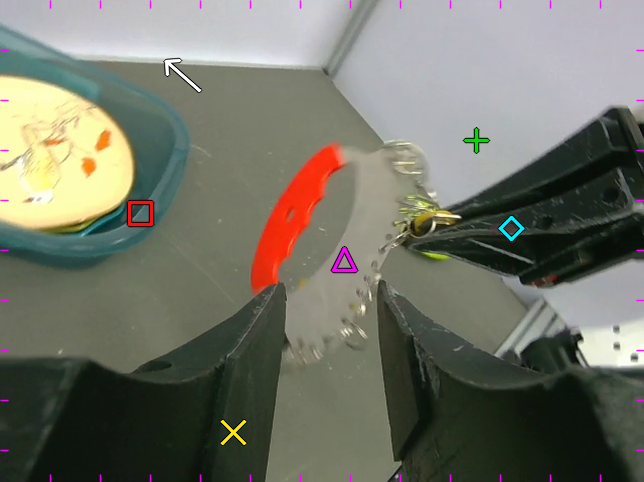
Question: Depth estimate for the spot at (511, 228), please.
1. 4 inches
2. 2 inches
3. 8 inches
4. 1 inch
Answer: 3.

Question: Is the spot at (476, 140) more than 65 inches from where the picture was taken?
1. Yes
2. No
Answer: 2.

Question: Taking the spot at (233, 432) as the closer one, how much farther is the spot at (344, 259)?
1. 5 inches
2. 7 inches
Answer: 2.

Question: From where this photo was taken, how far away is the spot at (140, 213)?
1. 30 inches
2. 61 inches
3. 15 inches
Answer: 3.

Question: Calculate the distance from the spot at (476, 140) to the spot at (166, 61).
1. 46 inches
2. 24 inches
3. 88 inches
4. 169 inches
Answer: 2.

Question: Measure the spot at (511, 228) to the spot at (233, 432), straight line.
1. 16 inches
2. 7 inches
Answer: 2.

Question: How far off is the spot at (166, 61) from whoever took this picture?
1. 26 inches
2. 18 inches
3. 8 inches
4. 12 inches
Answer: 1.

